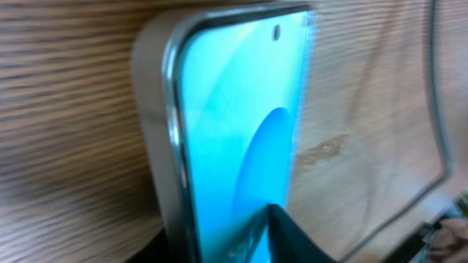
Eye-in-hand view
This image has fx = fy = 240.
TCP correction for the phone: 0.3 centimeters to the left / 5.3 centimeters up
